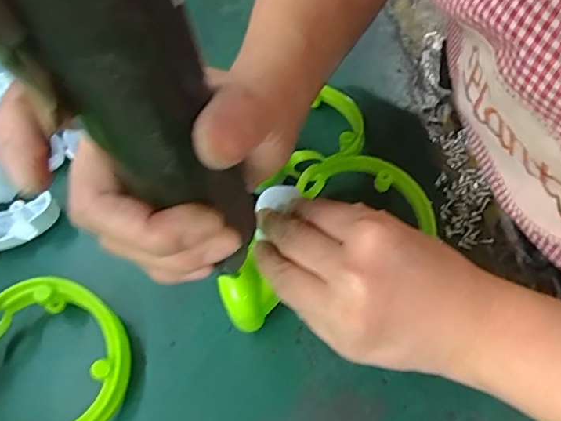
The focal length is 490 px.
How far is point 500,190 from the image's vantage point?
10.88 inches

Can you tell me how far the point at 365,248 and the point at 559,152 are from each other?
0.088m

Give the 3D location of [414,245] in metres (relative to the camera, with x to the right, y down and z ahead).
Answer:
(0.059, 0.016, 0.211)

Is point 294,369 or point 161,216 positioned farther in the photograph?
point 294,369

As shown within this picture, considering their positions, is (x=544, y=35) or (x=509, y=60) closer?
(x=544, y=35)

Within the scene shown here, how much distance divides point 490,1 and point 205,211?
0.132 meters

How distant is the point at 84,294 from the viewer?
31.0 cm

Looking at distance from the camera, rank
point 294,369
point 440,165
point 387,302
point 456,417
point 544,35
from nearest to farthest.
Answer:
point 544,35 → point 387,302 → point 456,417 → point 294,369 → point 440,165

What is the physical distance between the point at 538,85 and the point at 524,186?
0.090 m

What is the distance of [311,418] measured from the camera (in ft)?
0.877

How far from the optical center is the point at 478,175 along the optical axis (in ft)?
1.072

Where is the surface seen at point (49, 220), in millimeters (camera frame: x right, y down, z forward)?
(-155, 7, 351)

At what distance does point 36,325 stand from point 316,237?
203 millimetres

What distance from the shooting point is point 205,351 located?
29.6 cm

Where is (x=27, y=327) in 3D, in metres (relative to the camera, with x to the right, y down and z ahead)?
(-0.155, 0.073, 0.321)

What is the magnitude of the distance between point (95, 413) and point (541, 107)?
26.1 centimetres

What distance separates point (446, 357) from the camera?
0.223 m

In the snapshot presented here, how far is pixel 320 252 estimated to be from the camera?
0.725ft

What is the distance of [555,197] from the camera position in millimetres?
225

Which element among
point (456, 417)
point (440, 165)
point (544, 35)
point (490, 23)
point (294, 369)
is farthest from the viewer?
point (440, 165)

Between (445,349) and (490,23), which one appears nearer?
(490,23)

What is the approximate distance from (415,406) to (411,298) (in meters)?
0.087

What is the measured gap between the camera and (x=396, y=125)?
0.375 meters
